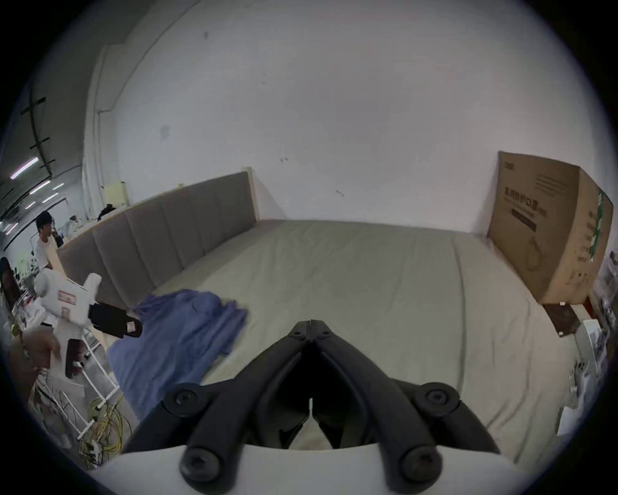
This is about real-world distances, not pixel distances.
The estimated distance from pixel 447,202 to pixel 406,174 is 11.1 in.
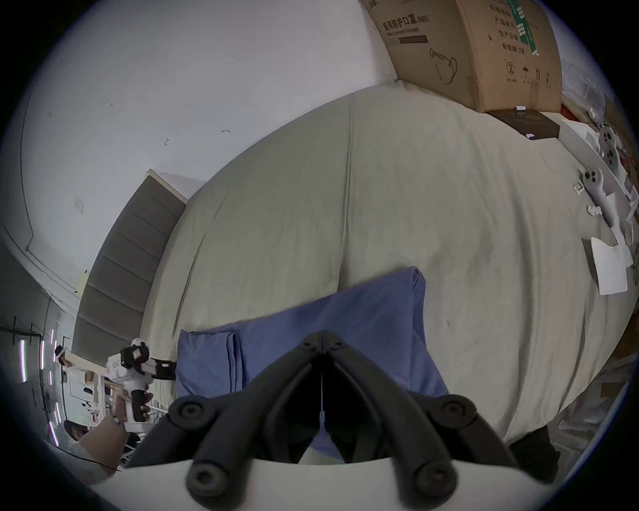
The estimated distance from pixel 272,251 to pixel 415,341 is 10.9 in.
